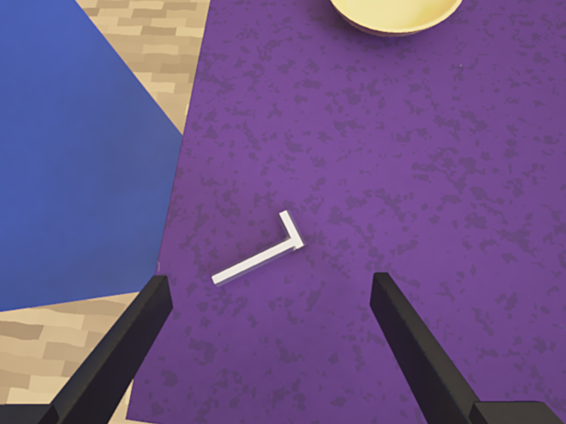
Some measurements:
The actual distance between the hex key at 264,253 and the bowl at 395,3 is close to 23.3 cm.
The hex key at 264,253 lies at roughly 16.2 cm from the camera.
Out of the spot at pixel 214,257 and the spot at pixel 30,233, closest to the camera is the spot at pixel 214,257.
From the spot at pixel 214,257 to the spot at pixel 259,291 it is 3.8 cm.
The camera sees the bowl at 395,3 at a depth of 21.0 cm.
The camera is separated from the spot at pixel 259,291 by 16.5 cm.
The range from the camera to the spot at pixel 213,248 is 17.2 cm.
